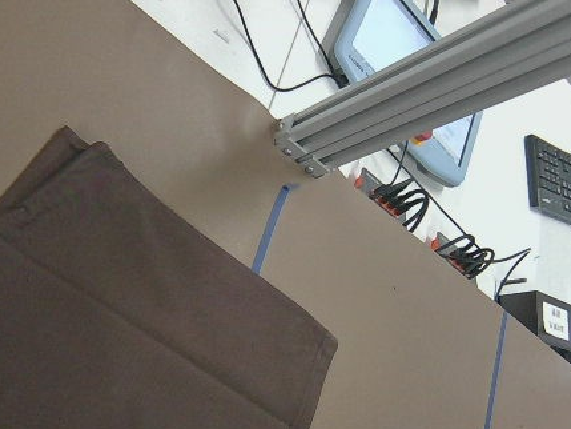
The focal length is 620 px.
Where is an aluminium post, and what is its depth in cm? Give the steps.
Pixel: (462, 67)
Opposite edges: (468, 26), (499, 102)
Size in the image = √((499 - 468)² + (102 - 26)²) = 82 px
Real size ≈ 6.3 cm
Distance = focal length × real size / size in the image = 620 × 6.3 / 82 = 47.6 cm
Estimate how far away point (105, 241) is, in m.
0.495
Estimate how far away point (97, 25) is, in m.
0.521
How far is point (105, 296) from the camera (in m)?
0.487
